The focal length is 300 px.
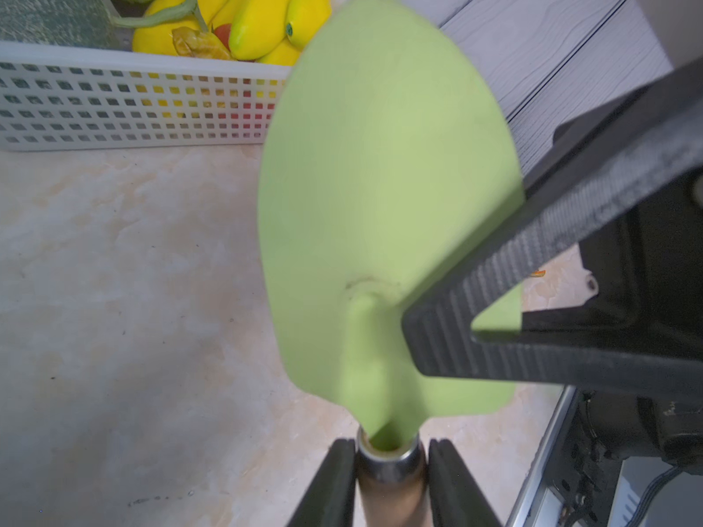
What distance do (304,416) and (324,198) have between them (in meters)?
0.21

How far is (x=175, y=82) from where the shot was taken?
0.24 meters

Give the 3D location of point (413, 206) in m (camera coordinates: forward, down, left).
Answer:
(0.060, -0.011, -0.013)

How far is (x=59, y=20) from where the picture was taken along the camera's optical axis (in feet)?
0.74

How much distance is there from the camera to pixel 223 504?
0.20 m

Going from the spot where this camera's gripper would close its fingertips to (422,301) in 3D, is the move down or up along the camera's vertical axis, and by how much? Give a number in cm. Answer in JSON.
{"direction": "up", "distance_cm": 4.7}

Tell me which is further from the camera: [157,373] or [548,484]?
[548,484]

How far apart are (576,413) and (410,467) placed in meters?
0.33

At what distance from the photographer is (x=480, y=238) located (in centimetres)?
5.8

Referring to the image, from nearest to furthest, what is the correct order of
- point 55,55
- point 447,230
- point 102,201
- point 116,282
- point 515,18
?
point 447,230, point 55,55, point 116,282, point 102,201, point 515,18

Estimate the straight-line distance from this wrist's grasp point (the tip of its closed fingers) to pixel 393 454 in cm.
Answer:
2.0

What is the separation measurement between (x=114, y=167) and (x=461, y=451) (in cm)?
38.5

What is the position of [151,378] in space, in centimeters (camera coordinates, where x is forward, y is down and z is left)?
(21.8, 7.6, 13.8)

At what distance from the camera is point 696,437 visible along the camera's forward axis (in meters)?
0.19

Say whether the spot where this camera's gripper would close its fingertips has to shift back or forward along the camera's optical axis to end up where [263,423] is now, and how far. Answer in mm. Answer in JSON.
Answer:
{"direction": "forward", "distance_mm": 130}

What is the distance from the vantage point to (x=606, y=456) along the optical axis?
27.2 cm

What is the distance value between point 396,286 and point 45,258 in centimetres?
28.4

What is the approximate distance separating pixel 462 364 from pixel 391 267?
0.03 m

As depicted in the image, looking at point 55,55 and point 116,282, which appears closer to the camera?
point 55,55

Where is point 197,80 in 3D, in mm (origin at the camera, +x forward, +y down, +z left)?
(246, -131, 116)

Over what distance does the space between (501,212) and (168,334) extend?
0.25 meters

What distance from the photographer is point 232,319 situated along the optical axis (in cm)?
25.0

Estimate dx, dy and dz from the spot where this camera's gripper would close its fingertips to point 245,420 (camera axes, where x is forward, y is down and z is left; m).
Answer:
(0.128, 0.053, 0.086)

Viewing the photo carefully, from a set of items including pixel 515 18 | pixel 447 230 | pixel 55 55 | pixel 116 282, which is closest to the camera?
pixel 447 230

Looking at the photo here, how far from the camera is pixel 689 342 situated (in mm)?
54

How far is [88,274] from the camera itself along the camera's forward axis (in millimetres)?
238

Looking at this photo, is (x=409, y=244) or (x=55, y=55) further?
(x=55, y=55)
